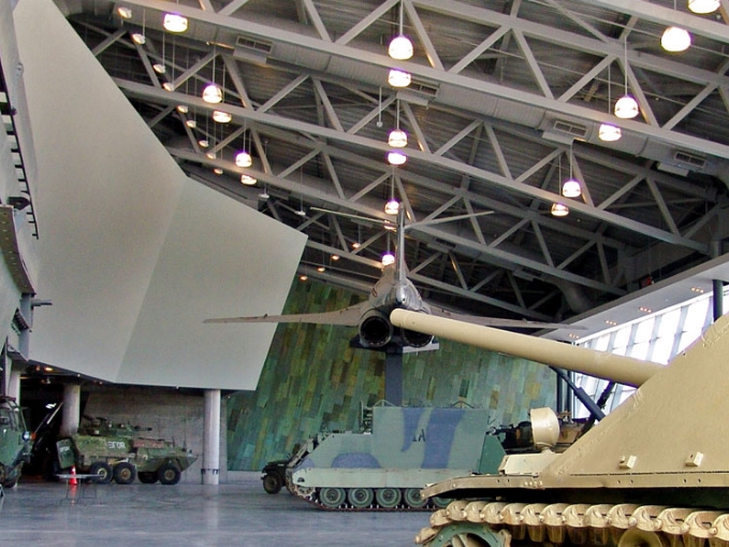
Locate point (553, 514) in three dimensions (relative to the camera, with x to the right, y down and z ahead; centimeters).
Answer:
(85, 108, 468)

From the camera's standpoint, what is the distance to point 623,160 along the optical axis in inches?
972

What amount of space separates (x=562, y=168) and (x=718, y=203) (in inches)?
151

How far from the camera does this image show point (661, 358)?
107 feet

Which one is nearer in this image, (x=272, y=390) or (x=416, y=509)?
(x=416, y=509)

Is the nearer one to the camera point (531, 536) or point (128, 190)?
point (531, 536)

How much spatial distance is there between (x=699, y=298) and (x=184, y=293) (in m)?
14.9

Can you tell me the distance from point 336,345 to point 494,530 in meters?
38.0

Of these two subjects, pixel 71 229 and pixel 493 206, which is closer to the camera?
pixel 71 229

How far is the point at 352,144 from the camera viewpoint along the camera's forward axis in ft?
95.1

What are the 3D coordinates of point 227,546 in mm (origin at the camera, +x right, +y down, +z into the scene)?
(-1873, 3729, 14445)

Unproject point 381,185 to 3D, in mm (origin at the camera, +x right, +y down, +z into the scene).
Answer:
(529, -2616, 31771)

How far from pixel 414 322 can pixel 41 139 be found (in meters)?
13.3

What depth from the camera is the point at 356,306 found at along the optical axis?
28462 millimetres

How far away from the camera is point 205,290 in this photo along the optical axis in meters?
32.6

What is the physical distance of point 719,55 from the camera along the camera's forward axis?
18665 mm

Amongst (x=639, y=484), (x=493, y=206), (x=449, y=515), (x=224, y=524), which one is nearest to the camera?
(x=639, y=484)

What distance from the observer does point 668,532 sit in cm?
432

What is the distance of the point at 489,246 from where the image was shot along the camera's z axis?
31579mm

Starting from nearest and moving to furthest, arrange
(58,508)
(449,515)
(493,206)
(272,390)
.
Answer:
(449,515) → (58,508) → (493,206) → (272,390)

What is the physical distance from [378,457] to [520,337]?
17.8 meters

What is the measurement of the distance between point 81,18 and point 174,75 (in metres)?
3.05

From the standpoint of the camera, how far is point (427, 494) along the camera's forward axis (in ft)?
19.1
